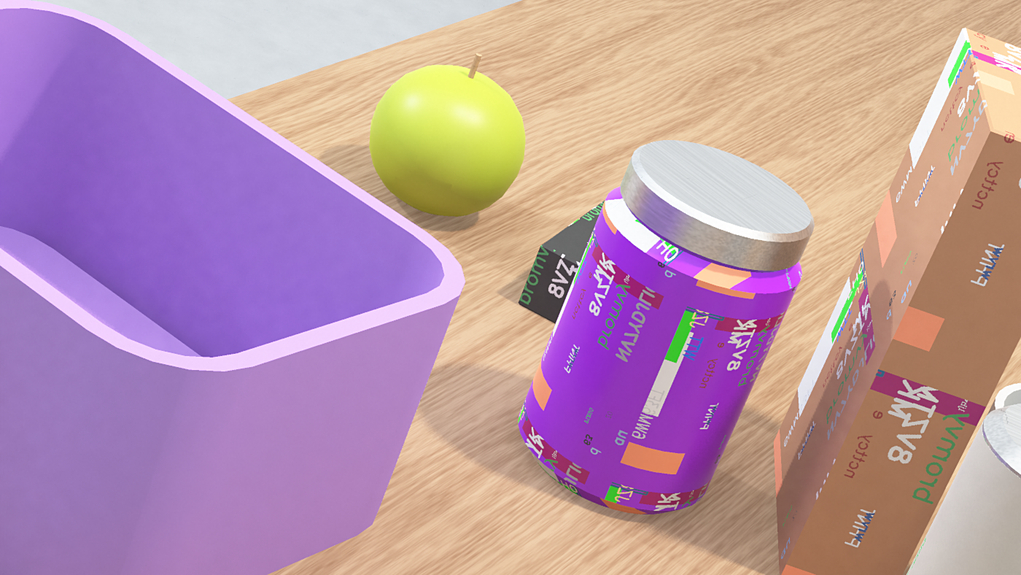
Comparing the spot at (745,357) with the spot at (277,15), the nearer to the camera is the spot at (745,357).
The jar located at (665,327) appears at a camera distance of 807 mm.
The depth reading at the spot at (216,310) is 826 mm.
